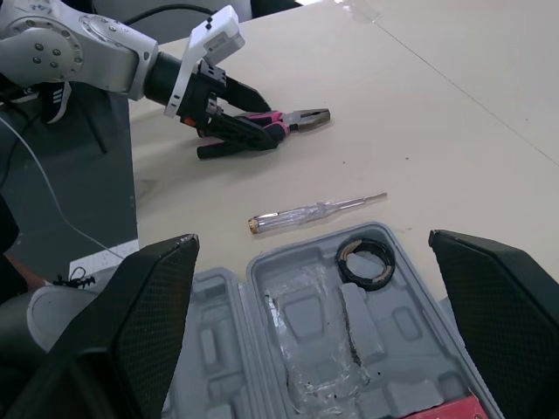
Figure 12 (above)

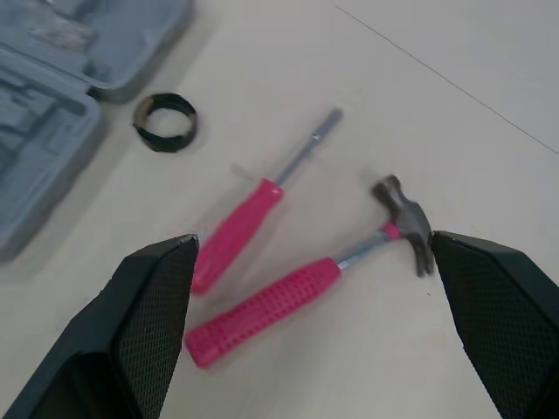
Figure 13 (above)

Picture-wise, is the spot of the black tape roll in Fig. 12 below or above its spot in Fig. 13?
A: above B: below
B
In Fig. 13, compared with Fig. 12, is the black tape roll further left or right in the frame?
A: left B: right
A
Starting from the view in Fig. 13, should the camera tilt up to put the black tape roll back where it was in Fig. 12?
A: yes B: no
A
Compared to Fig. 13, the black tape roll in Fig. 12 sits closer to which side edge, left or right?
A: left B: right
B
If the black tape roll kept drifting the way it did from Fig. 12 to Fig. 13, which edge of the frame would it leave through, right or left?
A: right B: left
B
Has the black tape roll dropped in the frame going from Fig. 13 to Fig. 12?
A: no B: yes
B
